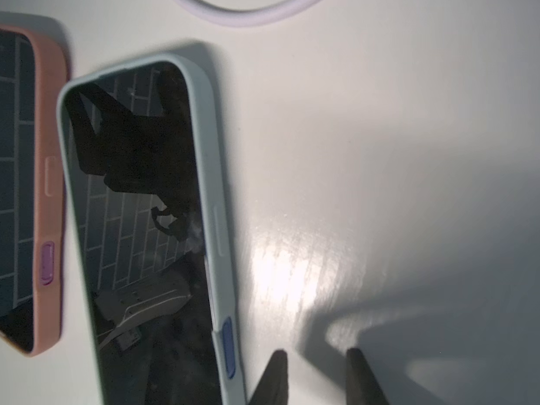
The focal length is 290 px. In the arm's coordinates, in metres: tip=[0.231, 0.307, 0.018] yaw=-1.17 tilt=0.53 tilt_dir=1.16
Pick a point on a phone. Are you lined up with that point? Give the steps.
Phone: pixel (11, 67)
Spot straight below the gripper: (316, 352)
Gap right in the image ≈ -0.140 m
Gap up in the image ≈ 0.097 m
Image right, in the arm's axes = (cos(yaw), sin(yaw)) = (cos(-1.17), sin(-1.17)) = (0.390, -0.921)
Image up, in the arm's axes = (-sin(yaw), cos(yaw)) = (0.921, 0.390)
Move = gap right · image right + gap up · image up = -0.140 · (0.390, -0.921) + 0.097 · (0.921, 0.390) = (0.035, 0.167) m
Target = tip + move = (0.231, 0.307) + (0.035, 0.167) = (0.266, 0.474) m
Distance to move = √(0.035² + 0.167²) = 0.171 m
Lined up (within 0.02 m)? 0.171 ≥ 0.02, so no
